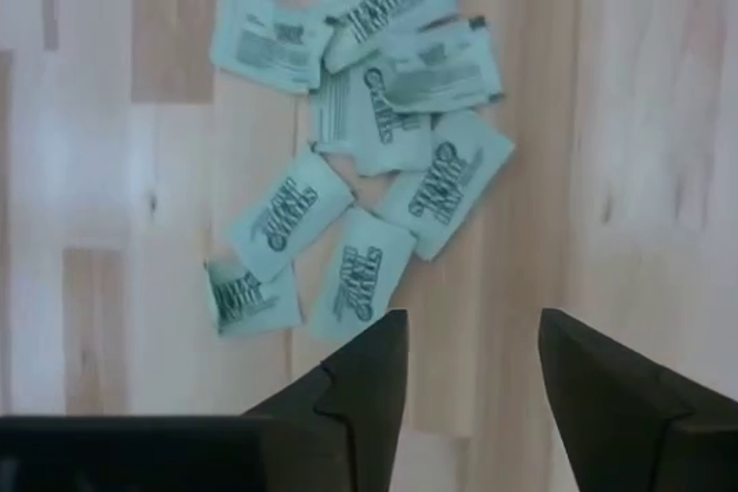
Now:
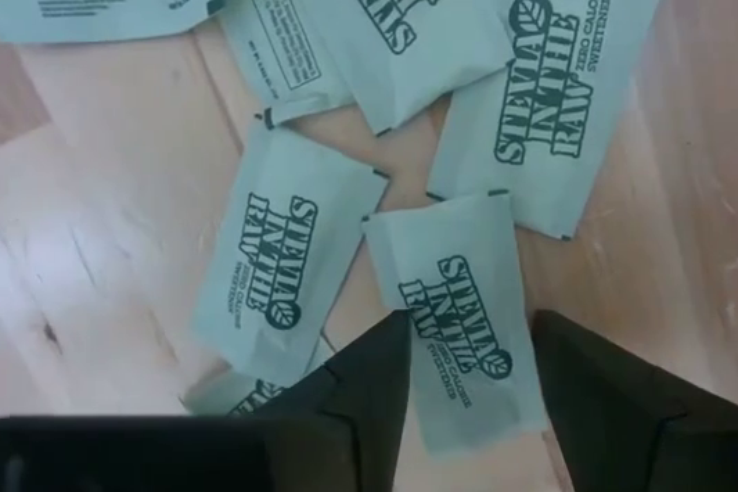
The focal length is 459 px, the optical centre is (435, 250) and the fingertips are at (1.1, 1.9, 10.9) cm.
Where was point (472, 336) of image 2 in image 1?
[362, 291]
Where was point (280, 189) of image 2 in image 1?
[304, 181]
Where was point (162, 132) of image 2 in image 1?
[261, 131]
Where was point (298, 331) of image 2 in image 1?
[280, 255]
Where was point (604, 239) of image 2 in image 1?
[445, 269]
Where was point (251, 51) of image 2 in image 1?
[319, 114]
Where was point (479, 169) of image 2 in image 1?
[399, 211]
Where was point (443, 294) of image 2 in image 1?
[362, 263]
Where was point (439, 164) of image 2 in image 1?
[383, 201]
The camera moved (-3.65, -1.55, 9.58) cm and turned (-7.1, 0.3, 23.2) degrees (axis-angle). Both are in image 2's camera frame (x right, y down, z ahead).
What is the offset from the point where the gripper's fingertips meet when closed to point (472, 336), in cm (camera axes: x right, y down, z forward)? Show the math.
In image 1: (362, 291)
Lens distortion: small
With the camera's turn undone = (362, 291) rotated by (7.1, -0.3, -23.2) degrees = (371, 261)
Disparity in x = 371 − 472 = -101 px
Pixels from centre = 371 − 435 = -64 px
Depth = (focal length × move right − pixels from centre × move ahead) ÷ disparity = (459 × (-3.65) − (-64) × 9.58) ÷ (-101) = (-1675.35 − (-613.12)) ÷ (-101) = -1062.23 ÷ (-101) = 10.5 cm
Right of the camera = (x − centre x) × depth ÷ focal length = (472 − 435) × 10.5 ÷ 459 = 0.8 cm
Down from the camera = (y − centre y) × depth ÷ focal length = (336 − 250) × 10.5 ÷ 459 = 2.0 cm
From the fingertips = (right, down, depth) − fingertips = (0.8, 2.0, 10.5) − (1.1, 1.9, 10.9) = (-0.3, 0.1, -0.4) cm
Is that point where the fingertips would close? yes
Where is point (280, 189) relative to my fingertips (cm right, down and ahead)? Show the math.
In image 1: (304, 181)
Lens distortion: small
With the camera's turn undone = (304, 181) rotated by (7.1, -0.3, -23.2) degrees = (270, 183)
Disparity in x = 270 − 280 = -10 px
Pixels from centre = 270 − 435 = -165 px
Depth = (focal length × move right − pixels from centre × move ahead) ÷ disparity = (459 × (-3.65) − (-165) × 9.58) ÷ (-10) = (-1675.35 − (-1580.7)) ÷ (-10) = -94.65 ÷ (-10) = 9.5 cm
Right of the camera = (x − centre x) × depth ÷ focal length = (280 − 435) × 9.5 ÷ 459 = -3.2 cm
Down from the camera = (y − centre y) × depth ÷ focal length = (189 − 250) × 9.5 ÷ 459 = -1.3 cm
From the fingertips = (right, down, depth) − fingertips = (-3.2, -1.3, 9.5) − (1.1, 1.9, 10.9) = (-4.3, -3.2, -1.4) cm
Is that point where the fingertips would close? no
